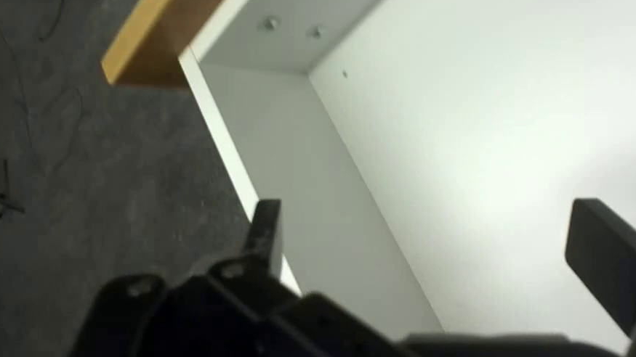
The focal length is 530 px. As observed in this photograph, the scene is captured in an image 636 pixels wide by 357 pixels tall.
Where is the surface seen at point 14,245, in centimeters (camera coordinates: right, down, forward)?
(-151.1, 33.3, 268.6)

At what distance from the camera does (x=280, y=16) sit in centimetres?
28.9

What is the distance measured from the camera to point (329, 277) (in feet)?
0.88

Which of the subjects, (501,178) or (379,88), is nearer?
(501,178)

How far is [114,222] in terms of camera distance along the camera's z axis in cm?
202.0

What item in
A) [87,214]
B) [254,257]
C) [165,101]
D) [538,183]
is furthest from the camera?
[87,214]

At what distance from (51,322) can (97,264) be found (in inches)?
22.63

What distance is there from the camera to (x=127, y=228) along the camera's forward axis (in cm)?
196.3

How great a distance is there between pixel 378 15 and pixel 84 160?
6.759 ft

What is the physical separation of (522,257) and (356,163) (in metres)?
0.11

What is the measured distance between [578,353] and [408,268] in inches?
8.81

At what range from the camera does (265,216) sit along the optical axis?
0.469 ft

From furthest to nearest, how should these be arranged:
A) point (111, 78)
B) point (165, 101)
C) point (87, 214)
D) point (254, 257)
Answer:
1. point (87, 214)
2. point (165, 101)
3. point (111, 78)
4. point (254, 257)

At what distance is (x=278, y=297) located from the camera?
10.3cm

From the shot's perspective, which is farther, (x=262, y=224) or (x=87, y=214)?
(x=87, y=214)

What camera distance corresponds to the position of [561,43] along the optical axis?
0.25 meters

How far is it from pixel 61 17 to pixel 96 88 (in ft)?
1.33

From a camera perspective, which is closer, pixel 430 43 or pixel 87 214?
pixel 430 43

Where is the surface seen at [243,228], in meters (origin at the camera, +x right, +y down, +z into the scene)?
(-0.214, 0.141, 1.532)

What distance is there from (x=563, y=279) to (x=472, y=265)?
0.05 meters

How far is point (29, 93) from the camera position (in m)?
2.43

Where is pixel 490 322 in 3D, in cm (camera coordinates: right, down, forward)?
(9.3, 7.8, 29.2)

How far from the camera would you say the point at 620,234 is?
0.436 feet
